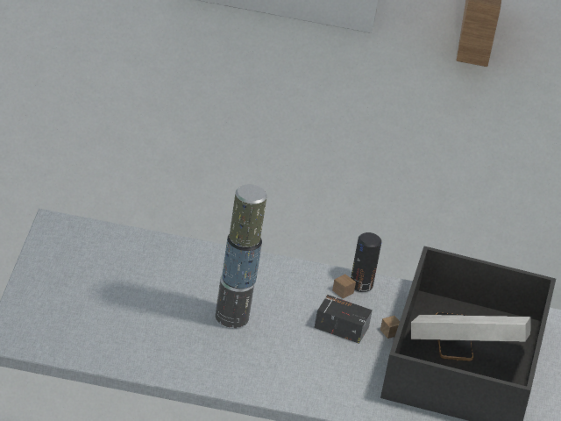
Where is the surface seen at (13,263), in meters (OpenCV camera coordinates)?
(-0.759, 0.151, 6.096)

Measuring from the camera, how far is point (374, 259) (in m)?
4.737

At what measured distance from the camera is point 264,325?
4652 mm

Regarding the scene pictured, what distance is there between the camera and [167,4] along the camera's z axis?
7345 millimetres

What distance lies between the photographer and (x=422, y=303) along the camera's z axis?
4.780 m

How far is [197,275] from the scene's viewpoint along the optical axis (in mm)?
4763

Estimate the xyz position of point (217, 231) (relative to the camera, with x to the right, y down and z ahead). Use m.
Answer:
(-0.185, 0.061, 6.344)

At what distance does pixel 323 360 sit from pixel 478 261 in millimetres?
432

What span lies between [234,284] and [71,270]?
15.68 inches

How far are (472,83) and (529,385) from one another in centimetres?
288.3

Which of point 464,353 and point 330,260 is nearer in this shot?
point 464,353

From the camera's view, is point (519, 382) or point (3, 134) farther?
point (3, 134)

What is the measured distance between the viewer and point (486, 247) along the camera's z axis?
21.158 feet

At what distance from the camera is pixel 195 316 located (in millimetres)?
4648

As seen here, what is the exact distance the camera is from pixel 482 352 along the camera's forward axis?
467.0 cm

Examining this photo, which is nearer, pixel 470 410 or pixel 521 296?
pixel 470 410

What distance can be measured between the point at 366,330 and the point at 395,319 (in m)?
0.067
